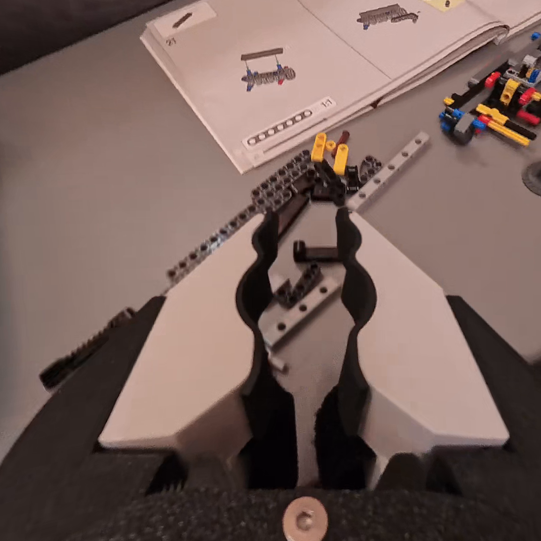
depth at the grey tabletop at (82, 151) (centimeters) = 29.2
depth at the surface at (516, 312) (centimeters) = 20.3
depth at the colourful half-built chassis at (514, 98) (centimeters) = 25.4
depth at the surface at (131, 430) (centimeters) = 6.9
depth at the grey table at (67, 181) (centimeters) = 28.1
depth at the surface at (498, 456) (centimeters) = 5.9
